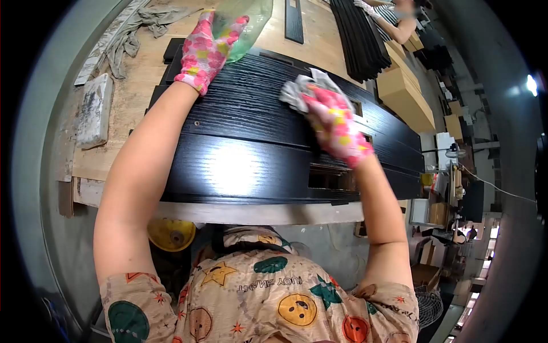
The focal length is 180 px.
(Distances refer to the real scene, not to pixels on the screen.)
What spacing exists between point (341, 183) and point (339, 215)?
0.918 feet

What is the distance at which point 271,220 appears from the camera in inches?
20.40

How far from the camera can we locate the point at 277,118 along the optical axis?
0.953 ft

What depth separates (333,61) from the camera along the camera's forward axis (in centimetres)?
66.7

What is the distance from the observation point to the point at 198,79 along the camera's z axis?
7.28 inches

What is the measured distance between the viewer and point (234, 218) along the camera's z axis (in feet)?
1.566

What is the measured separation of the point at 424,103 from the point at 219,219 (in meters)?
2.806

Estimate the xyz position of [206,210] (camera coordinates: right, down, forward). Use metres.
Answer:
(-0.204, 0.088, 0.451)

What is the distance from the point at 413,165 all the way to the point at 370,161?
1294mm

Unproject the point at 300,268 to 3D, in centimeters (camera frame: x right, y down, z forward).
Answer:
(2.9, 12.8, 22.8)

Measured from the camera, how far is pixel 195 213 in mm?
440

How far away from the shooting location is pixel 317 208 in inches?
24.05

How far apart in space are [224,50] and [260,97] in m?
0.109

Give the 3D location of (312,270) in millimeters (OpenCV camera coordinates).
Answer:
(47, 133, 227)

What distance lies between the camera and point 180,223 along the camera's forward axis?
2.552 feet

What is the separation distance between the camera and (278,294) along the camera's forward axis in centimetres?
18.3

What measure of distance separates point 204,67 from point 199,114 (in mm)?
74
